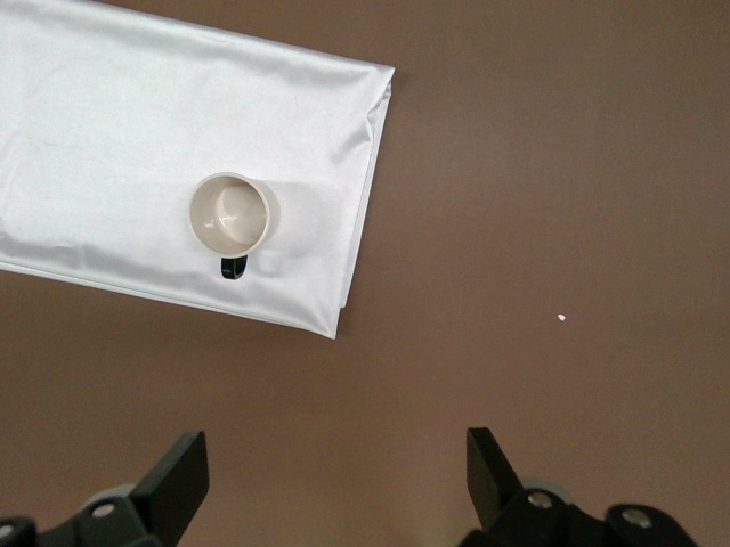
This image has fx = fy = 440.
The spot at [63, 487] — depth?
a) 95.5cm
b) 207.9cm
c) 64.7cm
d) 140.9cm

c

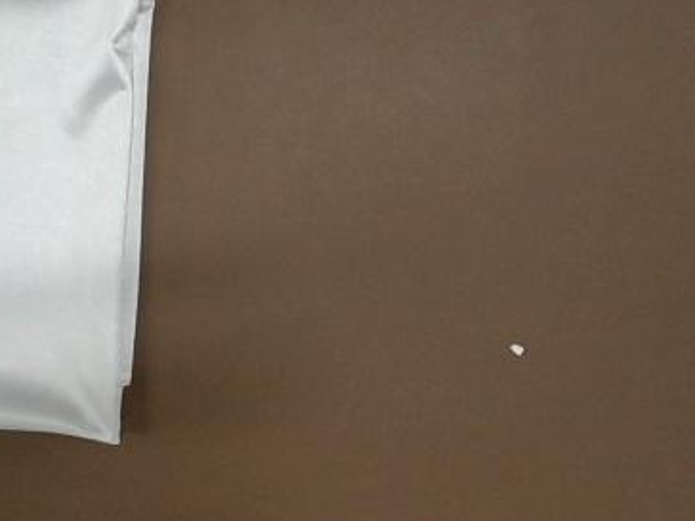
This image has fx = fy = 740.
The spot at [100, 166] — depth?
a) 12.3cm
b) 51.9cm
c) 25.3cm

b

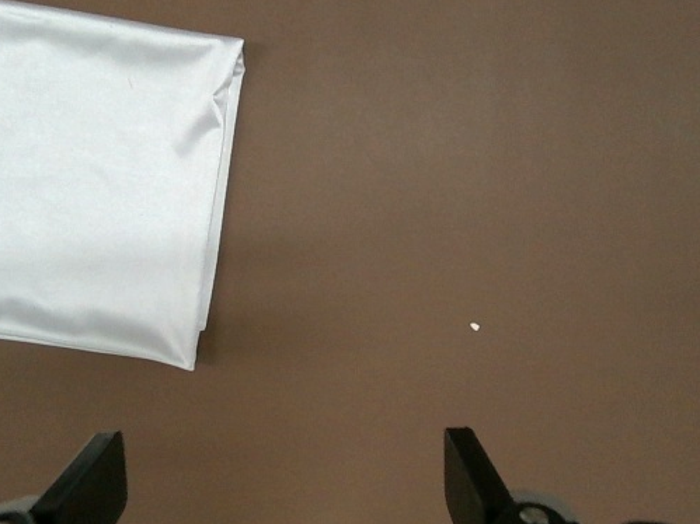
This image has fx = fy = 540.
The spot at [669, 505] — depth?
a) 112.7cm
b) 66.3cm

b

